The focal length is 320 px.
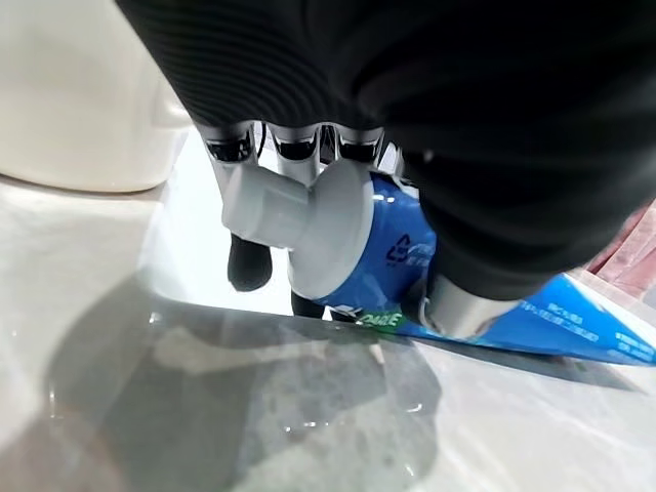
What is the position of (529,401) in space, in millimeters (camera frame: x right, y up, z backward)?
(112, -78, -185)

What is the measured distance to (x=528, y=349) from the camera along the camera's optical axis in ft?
0.65

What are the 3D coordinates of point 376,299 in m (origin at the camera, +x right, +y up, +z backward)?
(0.018, -0.015, -0.136)

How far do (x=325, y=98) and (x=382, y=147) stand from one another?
0.08 m

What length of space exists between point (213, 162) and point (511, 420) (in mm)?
191

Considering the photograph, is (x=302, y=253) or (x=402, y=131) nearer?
(x=402, y=131)

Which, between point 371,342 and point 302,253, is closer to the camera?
point 302,253

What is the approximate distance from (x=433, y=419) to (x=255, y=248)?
11.5cm

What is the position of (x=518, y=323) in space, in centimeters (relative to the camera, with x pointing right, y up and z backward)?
(10.6, -3.3, -18.6)

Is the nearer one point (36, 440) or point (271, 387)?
point (36, 440)

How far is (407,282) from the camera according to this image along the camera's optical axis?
0.13 meters

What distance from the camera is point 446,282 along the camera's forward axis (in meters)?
0.09

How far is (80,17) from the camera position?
150 mm

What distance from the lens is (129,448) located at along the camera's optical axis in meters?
0.10

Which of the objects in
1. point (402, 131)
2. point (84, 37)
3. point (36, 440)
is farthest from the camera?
point (84, 37)

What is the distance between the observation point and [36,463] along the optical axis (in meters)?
0.09

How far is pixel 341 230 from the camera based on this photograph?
125 mm

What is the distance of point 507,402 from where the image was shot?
18.0cm

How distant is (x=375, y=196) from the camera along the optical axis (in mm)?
120

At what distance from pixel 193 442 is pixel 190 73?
10.7 cm

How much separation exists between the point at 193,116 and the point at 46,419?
98 mm

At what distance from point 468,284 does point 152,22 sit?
89 mm

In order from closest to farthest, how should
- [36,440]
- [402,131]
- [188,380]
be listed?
1. [402,131]
2. [36,440]
3. [188,380]
